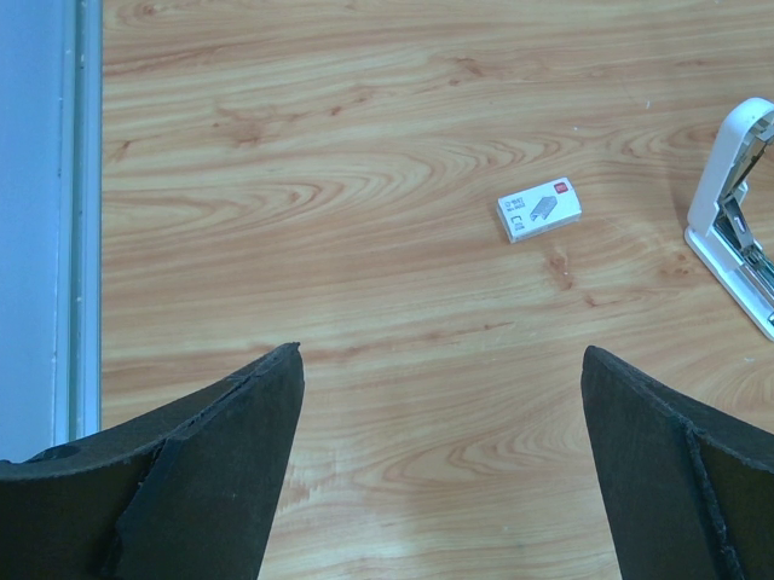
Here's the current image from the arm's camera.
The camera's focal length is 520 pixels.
Q: The white stapler located at (720, 238) within 65 cm of the fingers' ends? Write 1 for yes and 0 for no.
A: 1
Q: please estimate depth for the small white cardboard staple box located at (541, 208)
No need to be exact.
A: The depth is 37 cm.
Q: Quick one: lateral offset from the jaws to the small white cardboard staple box located at (541, 208)? No need to be exact.
A: Estimate: 7 cm to the right.
